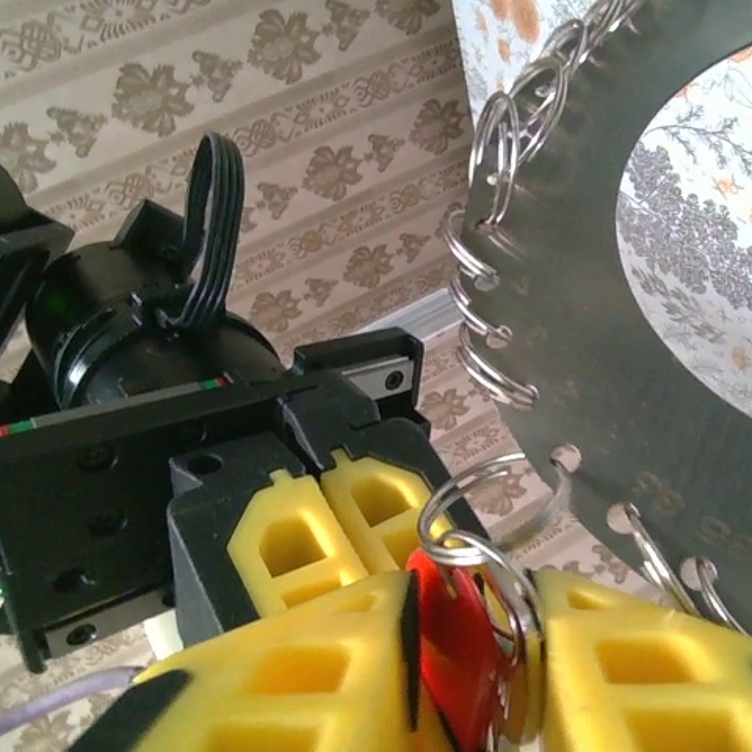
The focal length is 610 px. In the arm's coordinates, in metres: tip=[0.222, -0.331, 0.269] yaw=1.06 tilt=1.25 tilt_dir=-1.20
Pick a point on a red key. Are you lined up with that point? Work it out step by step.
Red key: at (453, 668)
Going straight down, the gripper lands at: (472, 600)
Error right in the image ≈ 0.007 m (measured in the arm's xy plane; from this camera angle, the point appears left of the landing spot)
Error up in the image ≈ -0.001 m
Image right, in the arm's axes = (cos(yaw), sin(yaw)) = (cos(1.06), sin(1.06)) = (0.489, 0.872)
Image up, in the arm's axes = (-sin(yaw), cos(yaw)) = (-0.872, 0.489)
Move = error right × image right + error up × image up = 0.007 × (0.489, 0.872) + (-0.001) × (-0.872, 0.489) = (0.004, 0.006) m
Goal = tip + move = (0.222, -0.331) + (0.004, 0.006) = (0.226, -0.325) m
Length of the move = √(0.004² + 0.006²) = 0.007 m
Lined up (within 0.02 m)? 0.007 < 0.02, so yes
